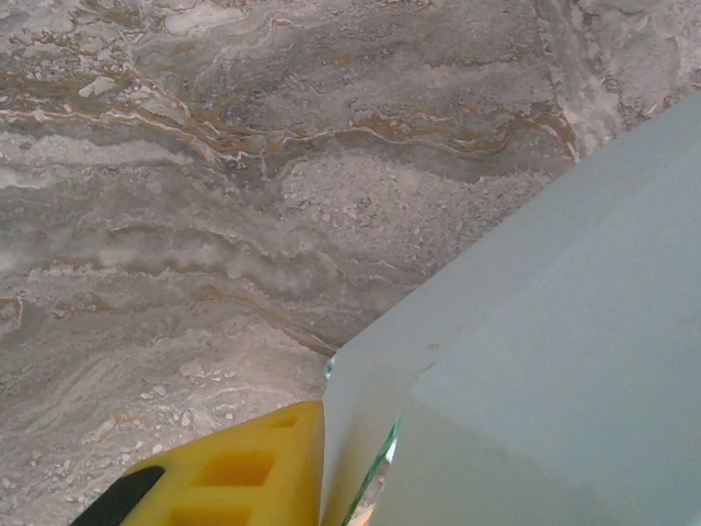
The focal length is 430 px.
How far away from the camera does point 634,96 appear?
254mm

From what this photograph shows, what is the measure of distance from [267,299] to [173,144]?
88 mm

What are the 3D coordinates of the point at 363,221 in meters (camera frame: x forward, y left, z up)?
(0.214, -0.004, 0.021)

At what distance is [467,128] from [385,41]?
66 mm

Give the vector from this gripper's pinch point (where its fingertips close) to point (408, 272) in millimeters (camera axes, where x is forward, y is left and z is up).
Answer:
(120, -24, 31)

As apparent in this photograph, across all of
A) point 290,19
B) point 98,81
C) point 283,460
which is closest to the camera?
point 283,460

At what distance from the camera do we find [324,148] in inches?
8.58

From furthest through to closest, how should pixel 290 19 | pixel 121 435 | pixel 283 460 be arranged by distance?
pixel 290 19 > pixel 121 435 > pixel 283 460

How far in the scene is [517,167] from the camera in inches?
9.17

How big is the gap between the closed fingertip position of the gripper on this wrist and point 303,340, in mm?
109

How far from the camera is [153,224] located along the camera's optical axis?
0.650 ft

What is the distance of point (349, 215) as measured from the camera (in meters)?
0.21

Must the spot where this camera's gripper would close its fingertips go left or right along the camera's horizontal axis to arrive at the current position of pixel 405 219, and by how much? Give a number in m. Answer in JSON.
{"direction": "right", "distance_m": 0.024}

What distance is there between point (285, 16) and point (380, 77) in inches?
2.37

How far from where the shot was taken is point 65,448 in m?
0.18

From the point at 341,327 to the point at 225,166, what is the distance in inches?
3.78

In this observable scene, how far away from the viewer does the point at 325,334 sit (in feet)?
0.66

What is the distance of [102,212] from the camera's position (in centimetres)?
19.6

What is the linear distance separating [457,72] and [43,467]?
272 millimetres

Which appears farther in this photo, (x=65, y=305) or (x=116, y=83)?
(x=116, y=83)

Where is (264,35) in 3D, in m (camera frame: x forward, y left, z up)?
(0.224, 0.048, 0.120)

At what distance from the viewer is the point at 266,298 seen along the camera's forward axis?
0.20m

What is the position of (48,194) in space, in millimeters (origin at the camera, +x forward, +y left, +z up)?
(193, 140, 31)

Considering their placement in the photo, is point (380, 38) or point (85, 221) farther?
point (380, 38)

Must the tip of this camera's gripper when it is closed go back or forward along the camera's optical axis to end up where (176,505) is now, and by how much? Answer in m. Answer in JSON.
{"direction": "back", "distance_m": 0.037}

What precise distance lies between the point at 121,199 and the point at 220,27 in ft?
0.34
